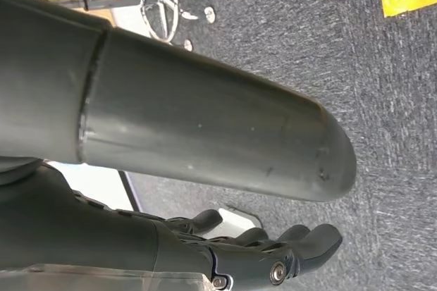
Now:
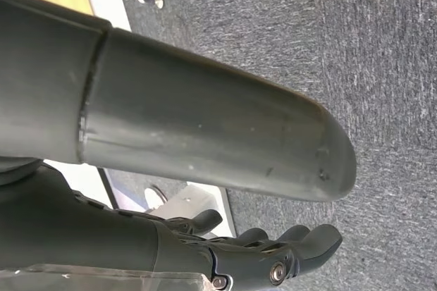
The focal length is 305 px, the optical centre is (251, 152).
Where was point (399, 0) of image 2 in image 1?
[433, 23]
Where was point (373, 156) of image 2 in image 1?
[418, 184]
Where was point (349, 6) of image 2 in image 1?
[379, 34]
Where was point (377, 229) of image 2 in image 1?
[431, 264]
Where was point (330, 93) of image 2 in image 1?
[365, 121]
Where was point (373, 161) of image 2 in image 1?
[419, 190]
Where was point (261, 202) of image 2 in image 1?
hidden
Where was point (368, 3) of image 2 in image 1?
[399, 29]
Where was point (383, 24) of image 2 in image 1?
[417, 48]
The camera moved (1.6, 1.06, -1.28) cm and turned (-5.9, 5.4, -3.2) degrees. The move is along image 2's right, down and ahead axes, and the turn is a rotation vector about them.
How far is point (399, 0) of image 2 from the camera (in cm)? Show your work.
Match in image 1: (433, 23)
Lens distortion: small
Without the rotation = (433, 23) rotated by (5.9, -5.4, 3.2) degrees = (411, 2)
Parallax in x = 411 - 399 = 12 px
Pixels from centre = 411 - 251 = 160 px
Depth = (focal length * move right - pixels from centre * move ahead) / parallax = (305 * 1.6 - 160 * (-1.28)) / 12 = (488 - (-204.8)) / 12 = 692.8 / 12 = 57.7 cm
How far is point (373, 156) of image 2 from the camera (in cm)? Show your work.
Match in image 1: (418, 184)
Lens distortion: small
Without the rotation = (418, 184) rotated by (5.9, -5.4, 3.2) degrees = (380, 160)
Parallax in x = 380 - 373 = 7 px, too small to triangulate
Depth by eye ~ 76.8 cm
